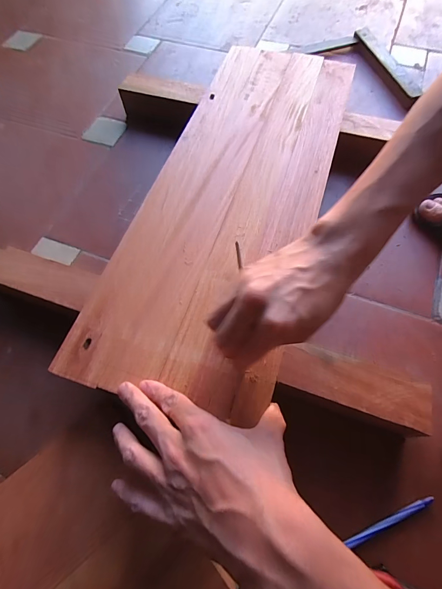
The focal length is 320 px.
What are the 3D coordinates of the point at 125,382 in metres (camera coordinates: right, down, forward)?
(-0.090, 0.083, 0.298)

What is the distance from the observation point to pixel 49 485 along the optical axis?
313mm

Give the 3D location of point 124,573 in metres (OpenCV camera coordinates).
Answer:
(-0.087, 0.251, 0.285)

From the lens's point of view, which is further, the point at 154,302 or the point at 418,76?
the point at 418,76

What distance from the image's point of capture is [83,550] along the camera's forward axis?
0.293 m

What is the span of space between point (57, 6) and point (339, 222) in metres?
1.030

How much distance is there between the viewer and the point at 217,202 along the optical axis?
40.4 centimetres

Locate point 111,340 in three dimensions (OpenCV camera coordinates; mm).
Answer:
(-113, 47, 325)

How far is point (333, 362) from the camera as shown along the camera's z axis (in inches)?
14.29

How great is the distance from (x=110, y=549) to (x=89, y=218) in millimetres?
451

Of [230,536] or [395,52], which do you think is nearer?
[230,536]

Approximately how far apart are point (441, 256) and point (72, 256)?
57.3cm

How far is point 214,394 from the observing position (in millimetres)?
299

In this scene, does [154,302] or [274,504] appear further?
[154,302]

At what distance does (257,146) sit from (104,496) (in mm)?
462

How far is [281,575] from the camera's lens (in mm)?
169

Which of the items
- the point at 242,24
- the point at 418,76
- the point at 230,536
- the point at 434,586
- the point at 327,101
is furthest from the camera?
the point at 242,24

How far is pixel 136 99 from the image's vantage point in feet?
1.980

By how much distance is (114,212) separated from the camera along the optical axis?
1.759ft

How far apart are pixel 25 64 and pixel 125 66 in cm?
24.1

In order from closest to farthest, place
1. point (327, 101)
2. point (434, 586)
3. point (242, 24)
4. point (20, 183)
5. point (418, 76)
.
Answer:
point (434, 586) < point (327, 101) < point (20, 183) < point (418, 76) < point (242, 24)

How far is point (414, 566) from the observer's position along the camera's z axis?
323 mm

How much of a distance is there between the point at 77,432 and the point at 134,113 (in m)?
0.580
